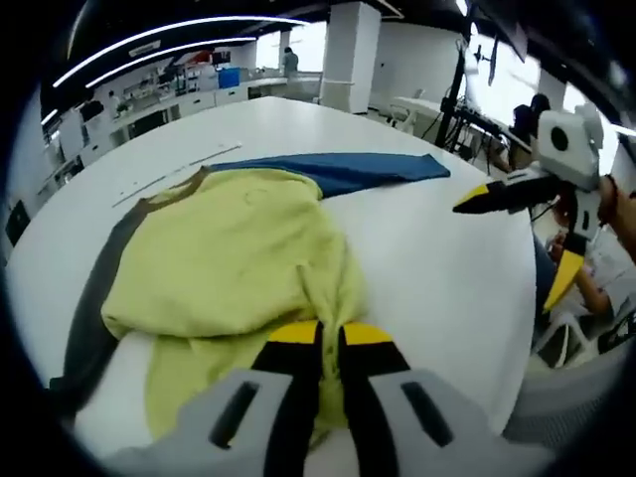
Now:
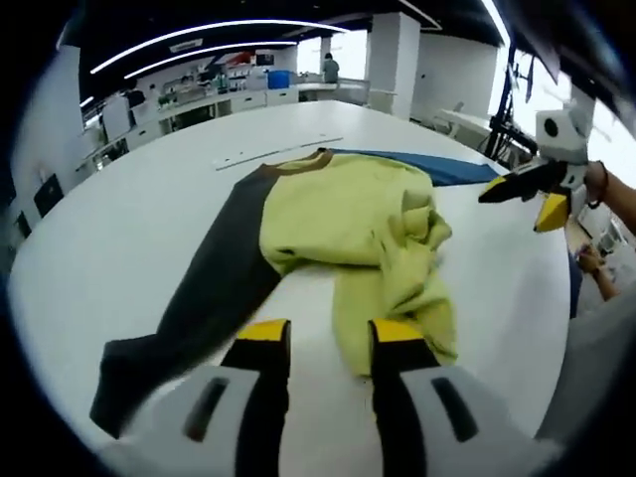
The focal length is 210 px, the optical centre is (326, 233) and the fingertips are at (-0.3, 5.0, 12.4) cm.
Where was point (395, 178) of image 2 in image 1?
[269, 198]
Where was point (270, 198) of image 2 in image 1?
[130, 245]
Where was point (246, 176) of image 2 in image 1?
[124, 216]
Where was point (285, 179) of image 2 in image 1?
[152, 216]
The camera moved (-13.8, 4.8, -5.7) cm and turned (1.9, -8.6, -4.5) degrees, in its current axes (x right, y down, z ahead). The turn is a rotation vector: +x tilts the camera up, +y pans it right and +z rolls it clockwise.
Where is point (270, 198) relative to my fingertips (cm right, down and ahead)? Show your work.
Match in image 1: (130, 245)
Lens distortion: too large to triangulate
Depth ≈ 25.3 cm
Right of the camera ≈ -7.0 cm
Down from the camera ≈ -4.4 cm
Offset = (right, down, depth) − fingertips = (-7.0, -4.4, 25.3) − (-0.3, 5.0, 12.4) = (-6.7, -9.4, 12.9) cm
Would closing now pinch that exact spot? no
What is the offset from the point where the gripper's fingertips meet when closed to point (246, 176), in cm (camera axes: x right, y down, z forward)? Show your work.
Match in image 1: (124, 216)
Lens distortion: too large to triangulate
Depth ≈ 29.9 cm
Right of the camera ≈ -12.3 cm
Down from the camera ≈ -8.8 cm
Offset = (right, down, depth) − fingertips = (-12.3, -8.8, 29.9) − (-0.3, 5.0, 12.4) = (-12.0, -13.8, 17.5) cm
Would closing now pinch that exact spot? no
